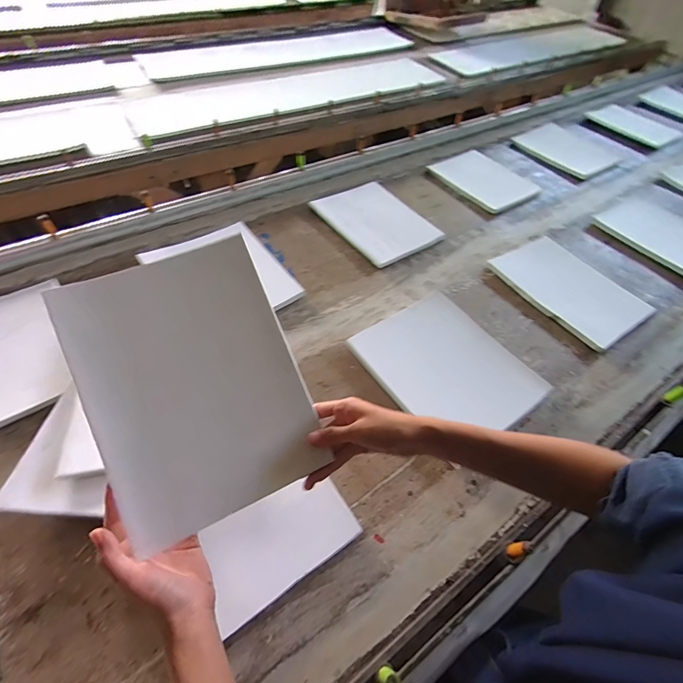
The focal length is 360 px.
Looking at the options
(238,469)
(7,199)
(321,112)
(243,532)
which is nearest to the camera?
(238,469)

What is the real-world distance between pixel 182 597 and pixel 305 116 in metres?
1.357

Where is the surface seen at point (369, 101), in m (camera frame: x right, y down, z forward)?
(0.107, -0.919, 1.390)

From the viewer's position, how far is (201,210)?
82.7cm

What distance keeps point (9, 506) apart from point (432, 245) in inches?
32.31

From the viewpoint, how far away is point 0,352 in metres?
0.580

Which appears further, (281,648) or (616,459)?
(281,648)

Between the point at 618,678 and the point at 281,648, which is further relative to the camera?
the point at 281,648

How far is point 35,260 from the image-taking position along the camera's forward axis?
0.704 m

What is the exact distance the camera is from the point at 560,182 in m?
1.045

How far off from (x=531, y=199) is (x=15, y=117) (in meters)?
1.596

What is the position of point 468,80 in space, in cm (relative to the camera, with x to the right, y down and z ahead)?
(54.6, -112.0, 155.9)

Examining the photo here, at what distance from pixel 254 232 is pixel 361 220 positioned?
24.5cm

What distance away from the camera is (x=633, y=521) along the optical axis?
0.287 m

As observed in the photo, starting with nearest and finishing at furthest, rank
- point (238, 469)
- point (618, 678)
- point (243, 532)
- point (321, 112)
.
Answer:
point (618, 678)
point (238, 469)
point (243, 532)
point (321, 112)

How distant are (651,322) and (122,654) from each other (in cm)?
97.9

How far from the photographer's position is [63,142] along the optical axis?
46.36 inches

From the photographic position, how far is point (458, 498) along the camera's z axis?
1.625ft

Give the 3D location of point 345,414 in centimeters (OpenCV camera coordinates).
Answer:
(0.4, 7.7, 38.1)

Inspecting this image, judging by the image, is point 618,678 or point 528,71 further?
point 528,71

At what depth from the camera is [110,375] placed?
1.177ft

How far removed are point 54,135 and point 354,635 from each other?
156.9cm

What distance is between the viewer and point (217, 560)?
1.422 feet
